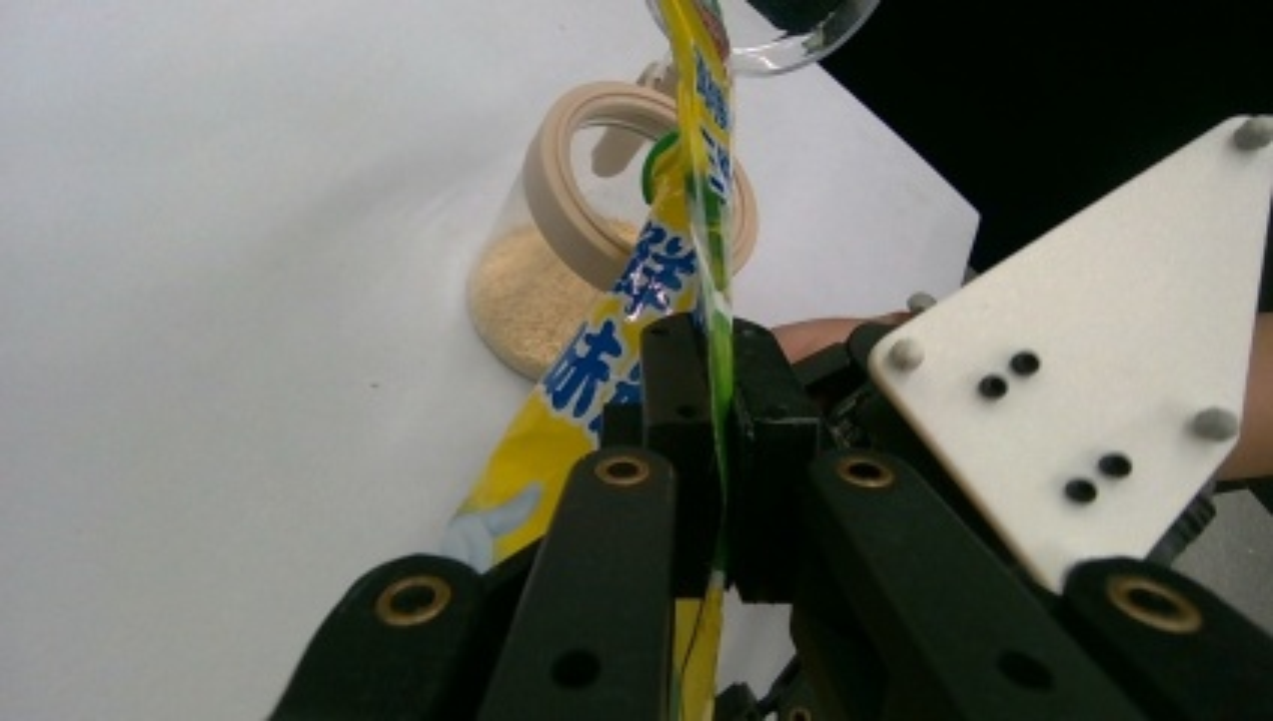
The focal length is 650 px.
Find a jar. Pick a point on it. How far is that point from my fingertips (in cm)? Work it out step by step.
Where the fingertips would meet: at (694, 372), depth ≈ 11.2 cm
Jar: at (559, 247), depth ≈ 19.9 cm
Ahead = object depth − fingertip depth = 19.9 − 11.2 = 8.7 cm
Right of the fingertips ≈ -3.3 cm
Down from the fingertips ≈ -3.6 cm
Distance = √(ahead² + right² + down²) = √(8.7² + (-3.3)² + (-3.6)²) = 10.0 cm
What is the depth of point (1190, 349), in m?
0.111
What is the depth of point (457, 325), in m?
0.262
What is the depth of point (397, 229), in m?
0.266
